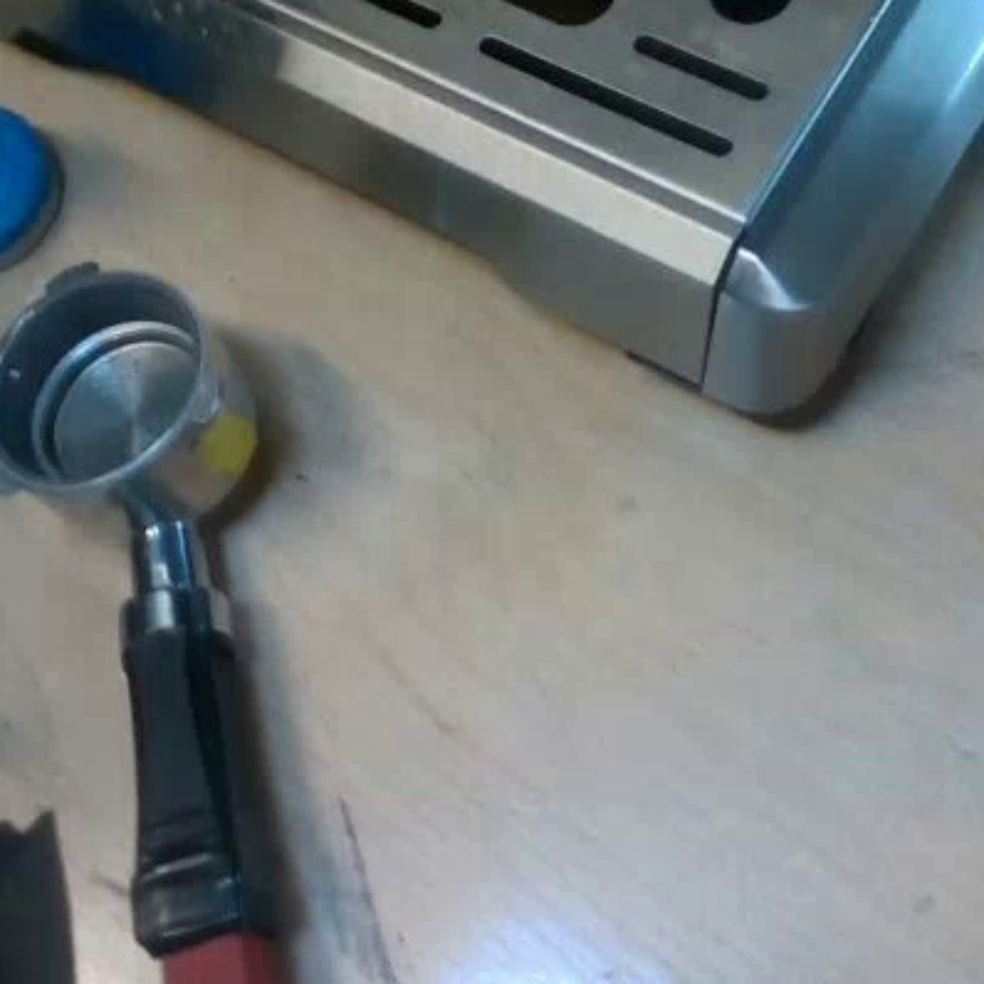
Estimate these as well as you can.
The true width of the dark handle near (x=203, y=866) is 28 mm.
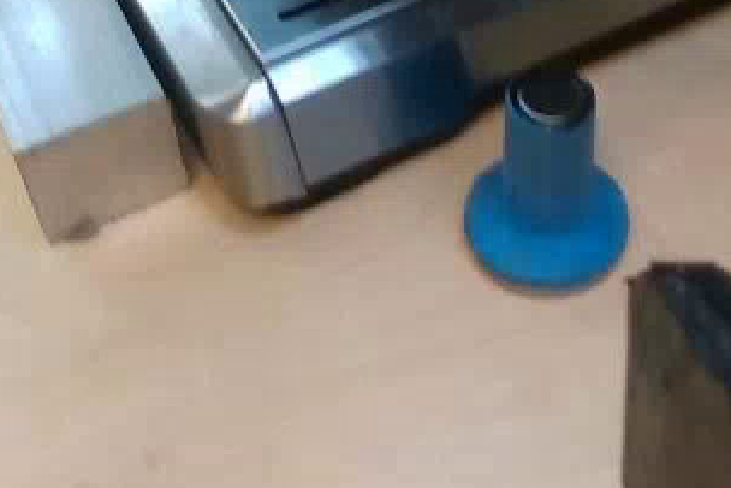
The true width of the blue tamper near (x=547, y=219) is 42 mm.
